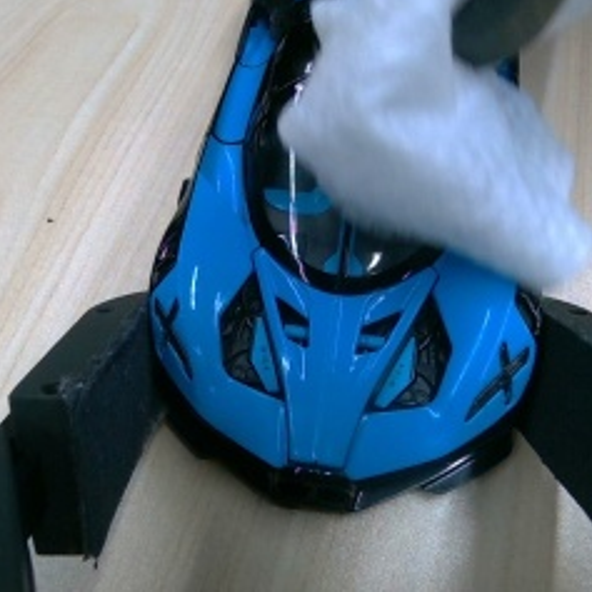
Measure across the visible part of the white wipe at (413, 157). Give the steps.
Physical size: about 3.1 cm
Endpoints: (339, 206), (517, 91)
Size in the image = sqrt((517 - 339)^2 + (206 - 91)^2) = 212 px
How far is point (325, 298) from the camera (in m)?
0.083
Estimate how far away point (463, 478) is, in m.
0.095
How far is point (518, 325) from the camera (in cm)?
8.0
